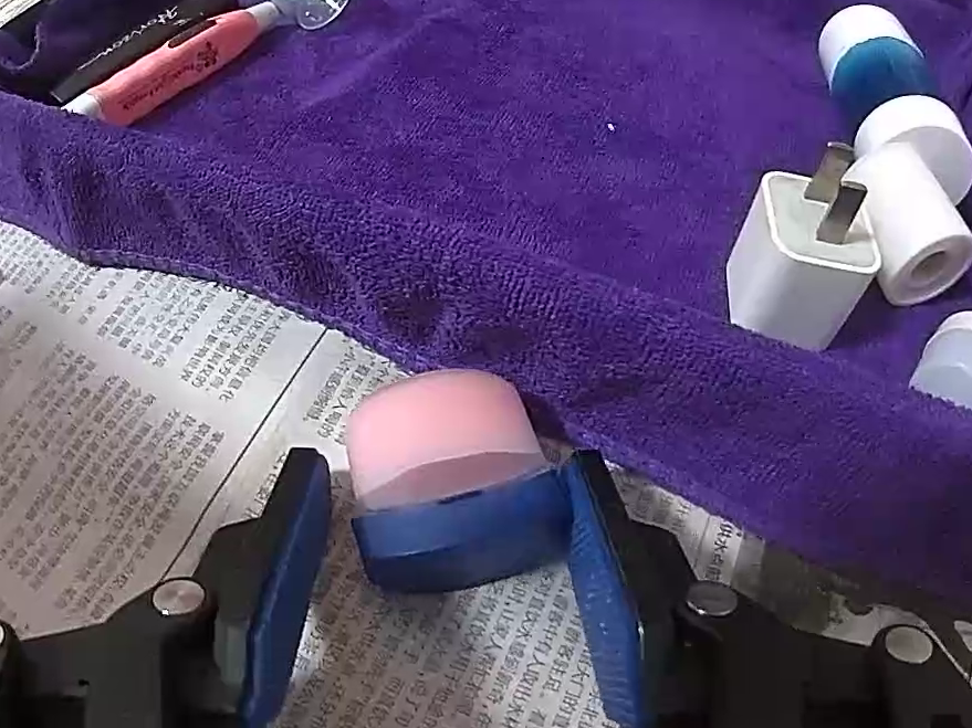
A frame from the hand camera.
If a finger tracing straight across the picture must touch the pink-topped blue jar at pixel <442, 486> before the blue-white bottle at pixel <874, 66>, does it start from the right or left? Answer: Left.
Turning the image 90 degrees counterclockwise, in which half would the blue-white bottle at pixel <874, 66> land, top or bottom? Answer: Top.
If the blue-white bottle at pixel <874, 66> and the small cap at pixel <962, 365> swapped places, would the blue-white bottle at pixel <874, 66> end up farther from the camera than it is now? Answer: No.
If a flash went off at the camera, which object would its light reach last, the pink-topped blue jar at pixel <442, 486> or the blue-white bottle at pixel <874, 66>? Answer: The blue-white bottle.
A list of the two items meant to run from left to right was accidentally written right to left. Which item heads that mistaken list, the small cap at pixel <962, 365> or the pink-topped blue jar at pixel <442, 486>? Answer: The small cap.
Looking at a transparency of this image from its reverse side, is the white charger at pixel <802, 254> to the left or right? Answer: Left.
